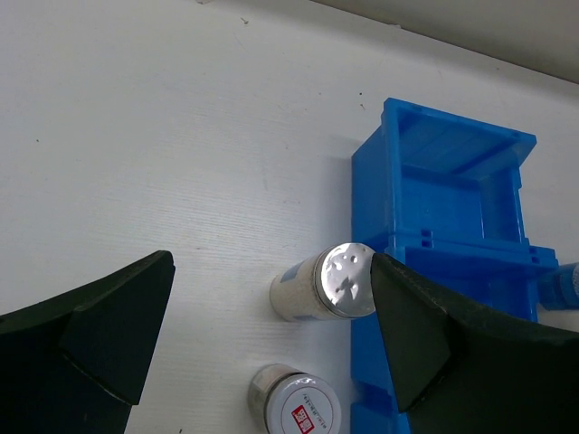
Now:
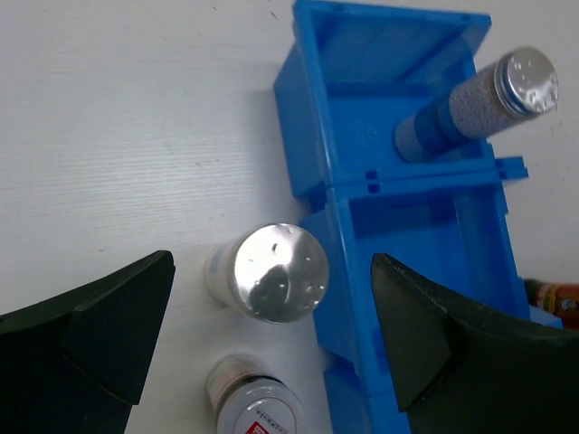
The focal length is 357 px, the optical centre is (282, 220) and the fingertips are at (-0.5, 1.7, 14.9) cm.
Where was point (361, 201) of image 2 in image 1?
[415, 251]
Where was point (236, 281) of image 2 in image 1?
[321, 278]
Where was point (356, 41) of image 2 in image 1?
[425, 136]
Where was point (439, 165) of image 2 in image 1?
[481, 239]
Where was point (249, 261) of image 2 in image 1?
[333, 265]
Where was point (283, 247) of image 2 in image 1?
[358, 259]
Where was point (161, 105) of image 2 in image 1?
[266, 152]
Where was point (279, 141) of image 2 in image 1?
[349, 199]
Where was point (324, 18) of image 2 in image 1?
[405, 114]
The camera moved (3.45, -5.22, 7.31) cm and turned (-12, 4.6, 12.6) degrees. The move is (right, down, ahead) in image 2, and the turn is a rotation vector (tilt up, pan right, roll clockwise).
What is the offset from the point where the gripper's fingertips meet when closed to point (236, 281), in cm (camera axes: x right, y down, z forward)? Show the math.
Same point in image 1: (321, 278)
Lens distortion: small
Corrected for the turn = (321, 278) rotated by (12, -4.6, -12.6) degrees = (295, 197)
Parallax in y = 197 - 281 = -84 px
Pixels from centre = 197 - 220 = -23 px
Depth = (focal length × move down - pixels from centre × move ahead) / parallax = (357 × (-5.22) - (-23) × 7.31) / (-84) = (-1863.54 - (-168.13)) / (-84) = -1695.41 / (-84) = 20.2 cm
Right of the camera = (x - centre x) × depth / focal length = (236 - 282) × 20.2 / 357 = -2.6 cm
Down from the camera = (y - centre y) × depth / focal length = (281 - 220) × 20.2 / 357 = 3.5 cm
Offset = (right, down, depth) - fingertips = (-2.6, 3.5, 20.2) - (-0.5, 1.7, 14.9) = (-2.1, 1.8, 5.3) cm
Would closing now pinch that exact spot? no
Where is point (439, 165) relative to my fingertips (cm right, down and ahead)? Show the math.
Same point in image 1: (481, 239)
Lens distortion: small
Corrected for the turn = (481, 239) rotated by (12, -4.6, -12.6) degrees = (440, 125)
Parallax in y = 125 - 165 = -40 px
Pixels from centre = 125 - 220 = -95 px
Depth = (focal length × move down - pixels from centre × move ahead) / parallax = (357 × (-5.22) - (-95) × 7.31) / (-40) = (-1863.54 - (-694.45)) / (-40) = -1169.09 / (-40) = 29.2 cm
Right of the camera = (x - centre x) × depth / focal length = (439 - 282) × 29.2 / 357 = 12.8 cm
Down from the camera = (y - centre y) × depth / focal length = (165 - 220) × 29.2 / 357 = -4.5 cm
Offset = (right, down, depth) - fingertips = (12.8, -4.5, 29.2) - (-0.5, 1.7, 14.9) = (13.3, -6.2, 14.3) cm
Would closing now pinch that exact spot? no
